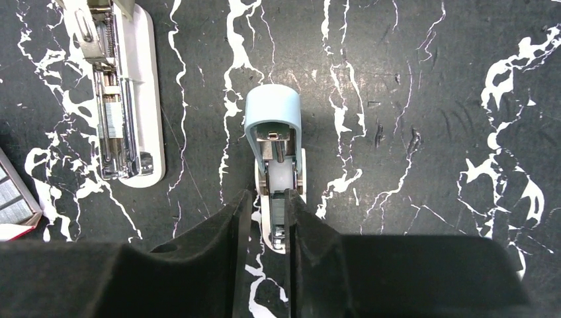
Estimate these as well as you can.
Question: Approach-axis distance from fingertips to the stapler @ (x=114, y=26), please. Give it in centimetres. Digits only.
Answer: 6.1

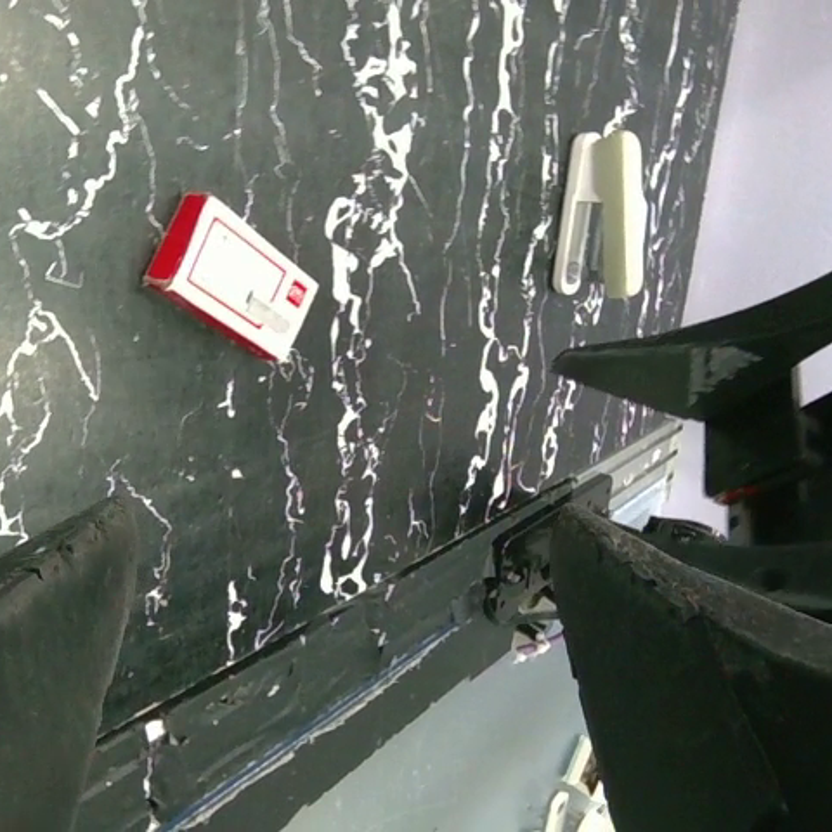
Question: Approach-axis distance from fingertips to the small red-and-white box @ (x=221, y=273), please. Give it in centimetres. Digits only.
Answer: 13.8

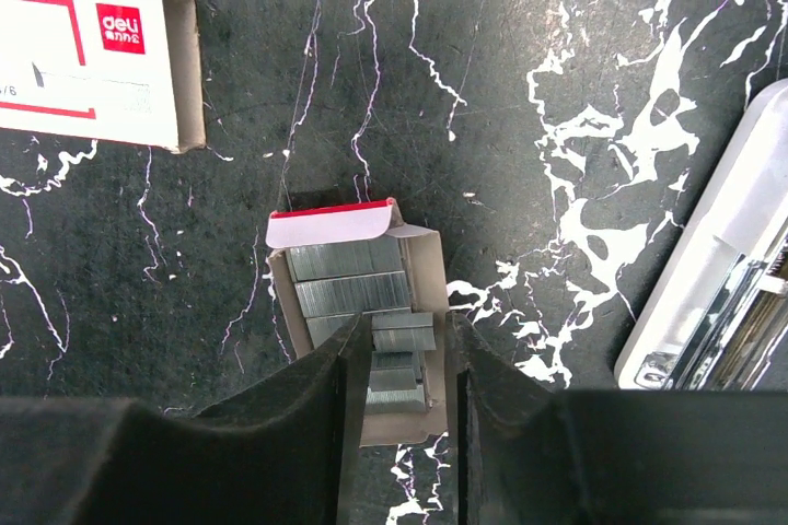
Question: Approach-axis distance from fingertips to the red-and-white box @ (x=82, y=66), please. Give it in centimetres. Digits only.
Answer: 2.9

